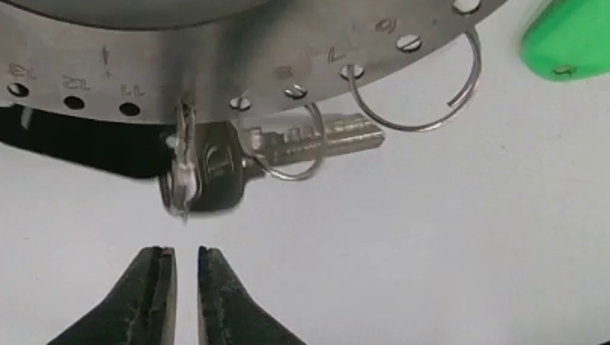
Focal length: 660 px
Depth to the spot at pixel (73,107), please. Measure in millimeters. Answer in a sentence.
Along the camera's viewing axis, the spot at pixel (73,107) is 132 mm out.
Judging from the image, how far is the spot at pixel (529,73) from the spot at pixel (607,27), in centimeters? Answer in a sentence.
Going straight from the spot at pixel (529,73) to the spot at pixel (607,27) covers 2 cm.
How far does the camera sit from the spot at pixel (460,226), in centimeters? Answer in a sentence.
In camera coordinates, the spot at pixel (460,226) has a depth of 20 cm.
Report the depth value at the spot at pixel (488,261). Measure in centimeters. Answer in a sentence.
The spot at pixel (488,261) sits 22 cm from the camera.
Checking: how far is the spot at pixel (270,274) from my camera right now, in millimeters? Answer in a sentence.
The distance from the camera to the spot at pixel (270,274) is 238 mm.
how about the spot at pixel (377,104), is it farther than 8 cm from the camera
Yes.
